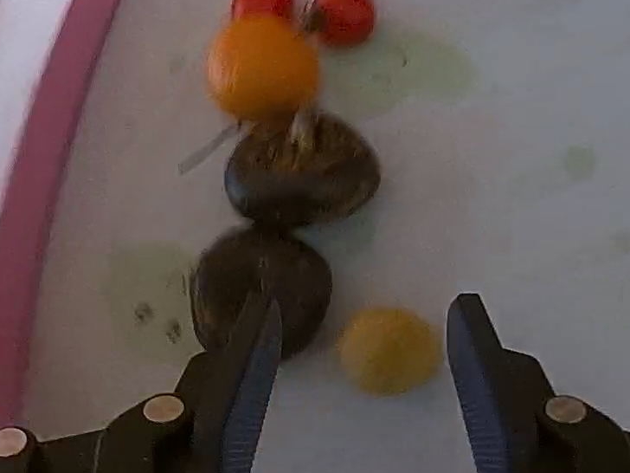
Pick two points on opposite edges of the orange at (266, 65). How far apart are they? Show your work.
True size: about 4.0 cm
Edge pixels: (206, 73), (317, 59)
Size in pixels = sqrt((317 - 206)^2 + (73 - 59)^2) = 112 px
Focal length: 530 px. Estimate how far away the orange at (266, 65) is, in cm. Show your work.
Distance = focal length * true size / size in pixels = 530 * 4.0 / 112 = 18.9 cm
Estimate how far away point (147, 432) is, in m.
0.062
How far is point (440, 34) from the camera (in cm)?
20.2
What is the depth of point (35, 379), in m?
0.180
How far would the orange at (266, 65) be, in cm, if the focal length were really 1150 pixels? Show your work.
Distance = focal length * true size / size in pixels = 1150 * 4.0 / 112 = 41.1 cm
